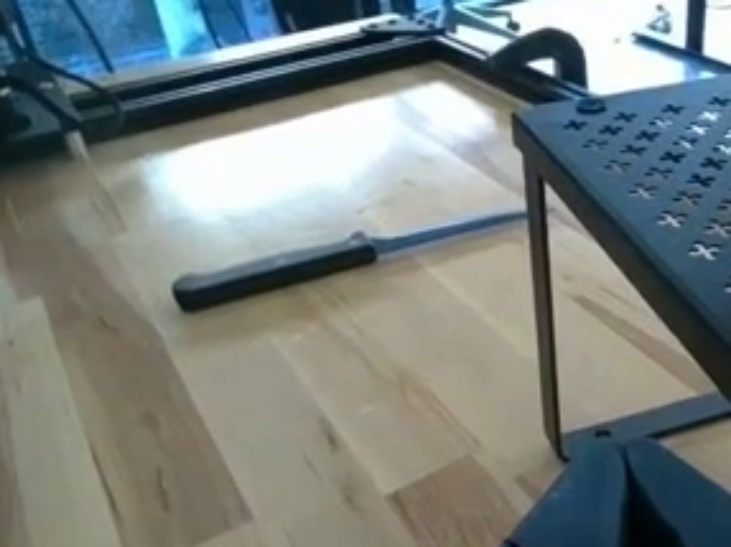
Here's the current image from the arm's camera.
**Question:** Quick one: how much further out is point (x=222, y=113) than point (x=594, y=423) in mm?
**Answer:** Roughly 400 mm.

**Question:** I need to know which of point (x=587, y=291) and point (x=360, y=507) is farther from the camera.
**Answer:** Point (x=587, y=291).

**Question:** please estimate depth for point (x=202, y=410)
Give it in mm.
**Answer:** Roughly 380 mm.

